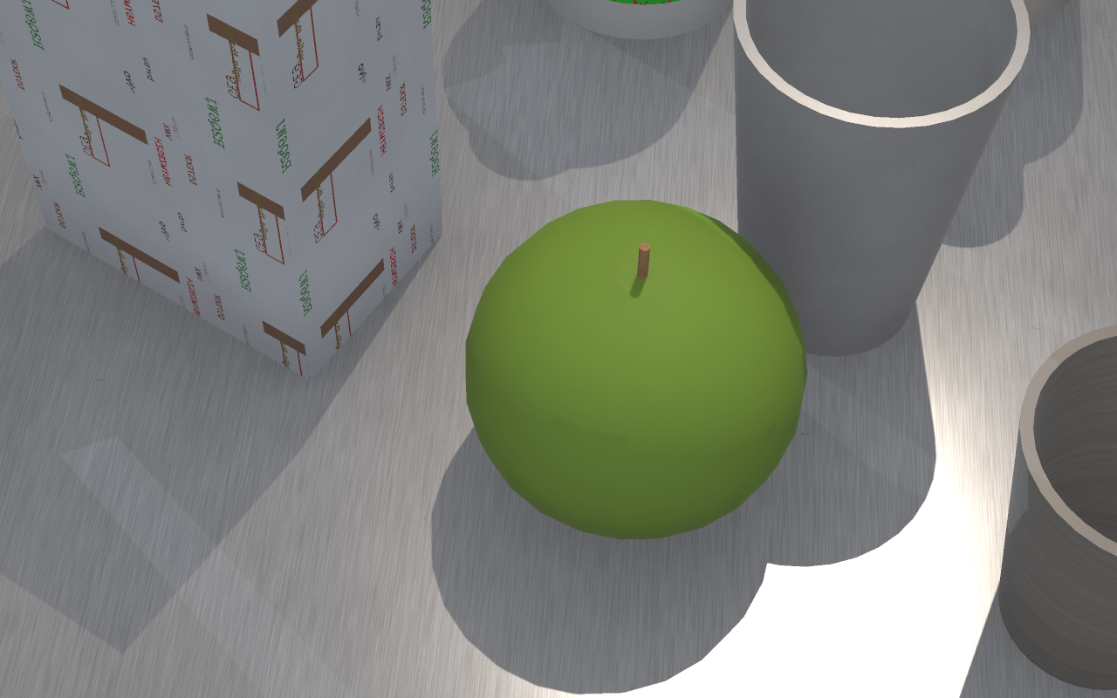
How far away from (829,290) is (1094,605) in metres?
0.112

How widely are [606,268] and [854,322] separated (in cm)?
9.5

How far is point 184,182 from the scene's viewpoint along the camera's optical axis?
499mm

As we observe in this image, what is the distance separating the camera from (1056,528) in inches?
17.13

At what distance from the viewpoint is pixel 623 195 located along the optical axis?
578 millimetres

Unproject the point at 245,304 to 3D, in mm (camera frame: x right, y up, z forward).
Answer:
(-83, 12, 528)

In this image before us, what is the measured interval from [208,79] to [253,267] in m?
0.067

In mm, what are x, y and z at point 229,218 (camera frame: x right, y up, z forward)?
(-82, 33, 499)

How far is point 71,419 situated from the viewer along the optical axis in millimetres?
531

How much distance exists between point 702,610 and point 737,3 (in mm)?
150

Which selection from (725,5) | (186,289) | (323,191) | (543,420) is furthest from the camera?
(725,5)

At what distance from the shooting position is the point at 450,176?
0.581 metres

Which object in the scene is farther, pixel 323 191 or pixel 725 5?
pixel 725 5

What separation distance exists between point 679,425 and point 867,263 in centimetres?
8.0

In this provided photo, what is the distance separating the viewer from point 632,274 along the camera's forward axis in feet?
1.521

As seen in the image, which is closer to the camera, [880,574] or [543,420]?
[543,420]

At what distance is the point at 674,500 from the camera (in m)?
0.467

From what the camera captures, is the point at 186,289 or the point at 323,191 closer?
the point at 323,191

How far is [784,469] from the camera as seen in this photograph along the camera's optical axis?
0.525m

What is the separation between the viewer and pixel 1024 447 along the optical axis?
1.443 feet

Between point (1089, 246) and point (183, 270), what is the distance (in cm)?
25.4

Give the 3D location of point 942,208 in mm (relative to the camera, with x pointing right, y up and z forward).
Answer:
(95, 35, 495)

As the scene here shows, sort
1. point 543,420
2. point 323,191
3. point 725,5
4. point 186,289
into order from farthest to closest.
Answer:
1. point 725,5
2. point 186,289
3. point 323,191
4. point 543,420
